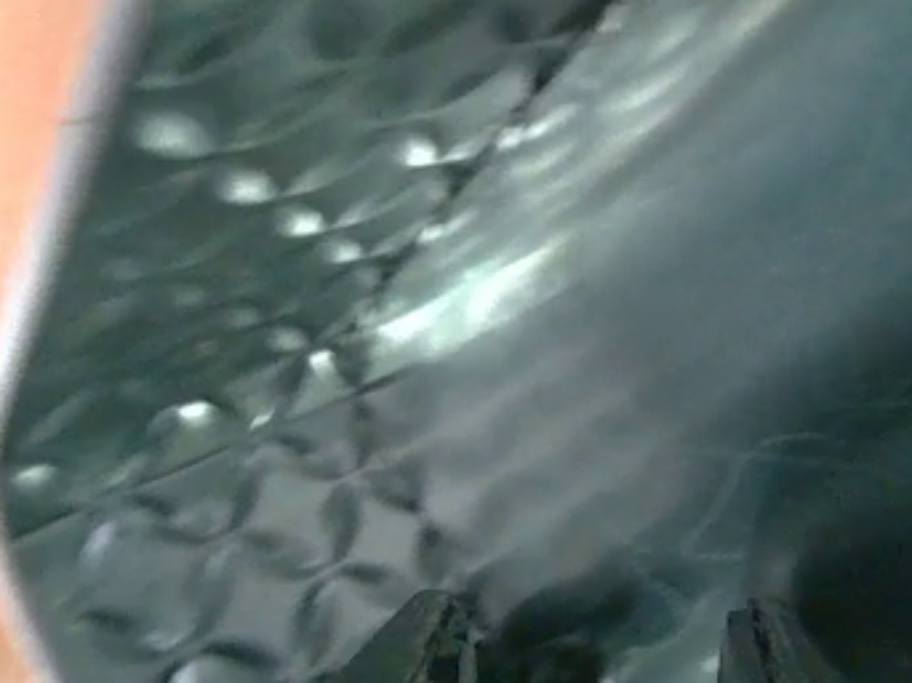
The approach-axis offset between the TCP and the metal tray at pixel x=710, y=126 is 0.016 m.
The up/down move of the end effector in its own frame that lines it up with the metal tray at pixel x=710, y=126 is 0.044 m up.
